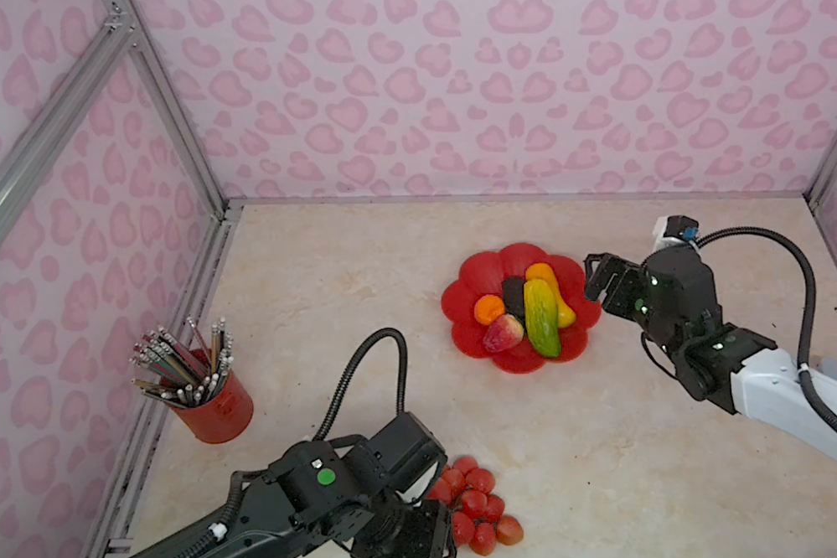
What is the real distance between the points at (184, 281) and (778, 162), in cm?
115.4
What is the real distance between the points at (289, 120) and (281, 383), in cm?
46.7
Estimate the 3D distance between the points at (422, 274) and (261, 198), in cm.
39.7
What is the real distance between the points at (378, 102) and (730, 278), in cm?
69.6
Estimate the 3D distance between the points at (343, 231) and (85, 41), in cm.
50.7
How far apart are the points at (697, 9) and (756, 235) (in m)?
0.44
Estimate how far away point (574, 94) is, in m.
1.09
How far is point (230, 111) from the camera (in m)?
1.12
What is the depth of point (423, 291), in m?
1.10
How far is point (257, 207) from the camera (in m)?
1.24
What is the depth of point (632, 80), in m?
1.08
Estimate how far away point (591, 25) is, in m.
1.00
